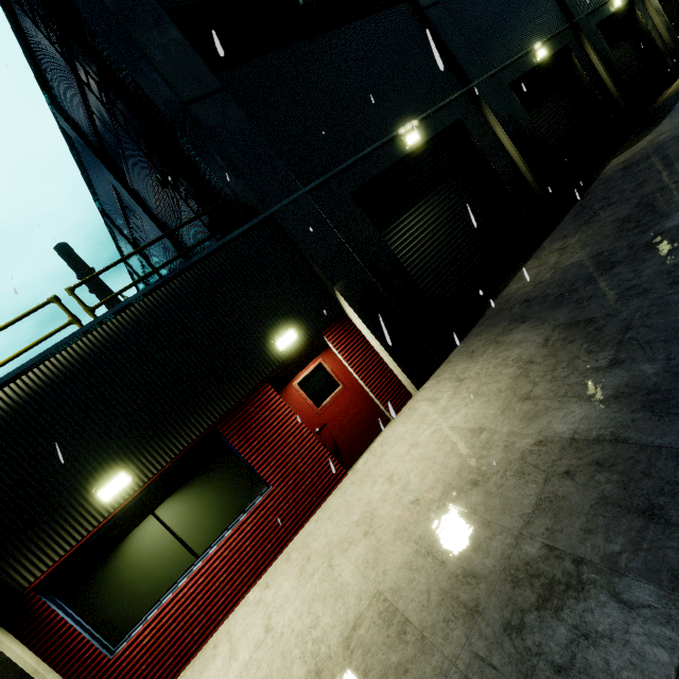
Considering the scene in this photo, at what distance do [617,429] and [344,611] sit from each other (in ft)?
12.0

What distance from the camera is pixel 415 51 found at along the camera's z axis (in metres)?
9.65

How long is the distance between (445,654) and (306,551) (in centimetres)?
303

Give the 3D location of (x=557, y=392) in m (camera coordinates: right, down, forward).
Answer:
(2.93, 0.71, 4.56)

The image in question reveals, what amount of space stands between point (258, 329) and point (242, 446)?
216 centimetres

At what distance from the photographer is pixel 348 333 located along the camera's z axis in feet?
24.0

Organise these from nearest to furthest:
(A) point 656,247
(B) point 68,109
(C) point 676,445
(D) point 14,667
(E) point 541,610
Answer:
(E) point 541,610
(C) point 676,445
(D) point 14,667
(A) point 656,247
(B) point 68,109

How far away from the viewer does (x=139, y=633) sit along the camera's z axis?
5082 mm

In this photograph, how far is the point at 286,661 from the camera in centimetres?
395

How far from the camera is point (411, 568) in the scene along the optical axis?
3.84 metres

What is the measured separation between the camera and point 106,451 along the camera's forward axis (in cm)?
529

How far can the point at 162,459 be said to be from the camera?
5.57m

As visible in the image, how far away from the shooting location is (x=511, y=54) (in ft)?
37.9

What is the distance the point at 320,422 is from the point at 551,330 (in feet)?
14.9

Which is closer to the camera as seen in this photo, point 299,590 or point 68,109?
point 299,590

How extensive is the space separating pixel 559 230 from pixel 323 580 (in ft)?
35.3

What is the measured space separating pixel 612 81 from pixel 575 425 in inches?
680

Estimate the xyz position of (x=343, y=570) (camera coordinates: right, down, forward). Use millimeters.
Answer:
(50, 3088, 4543)

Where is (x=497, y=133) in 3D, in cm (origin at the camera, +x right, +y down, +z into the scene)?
(485, -636, 1046)

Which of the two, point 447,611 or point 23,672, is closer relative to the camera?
point 447,611

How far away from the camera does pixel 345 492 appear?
6113mm

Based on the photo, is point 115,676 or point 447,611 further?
point 115,676

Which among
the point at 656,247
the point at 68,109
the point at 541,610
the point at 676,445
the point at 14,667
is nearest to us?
the point at 541,610
